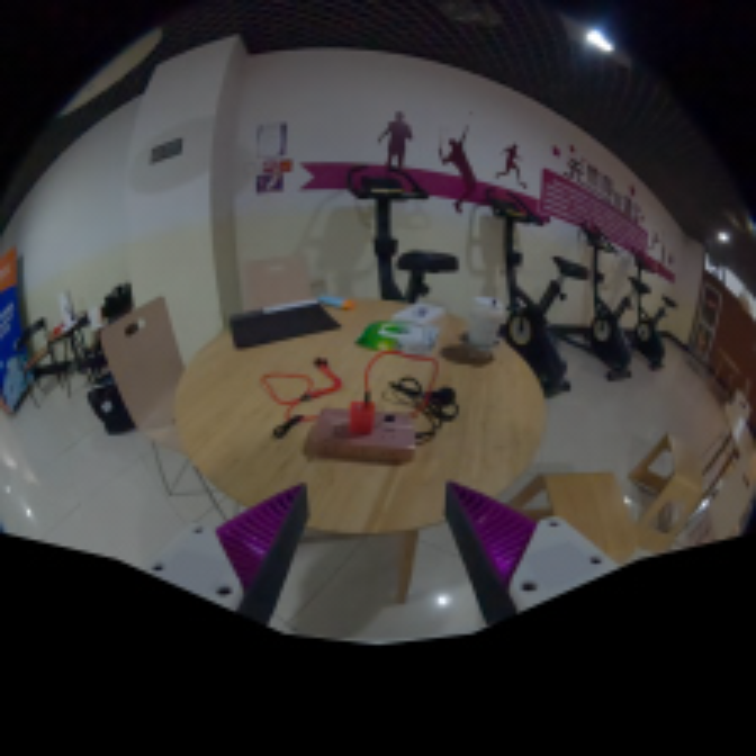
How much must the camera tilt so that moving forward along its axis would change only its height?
about 57 deg

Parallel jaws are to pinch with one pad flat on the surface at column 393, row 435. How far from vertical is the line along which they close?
about 1 deg

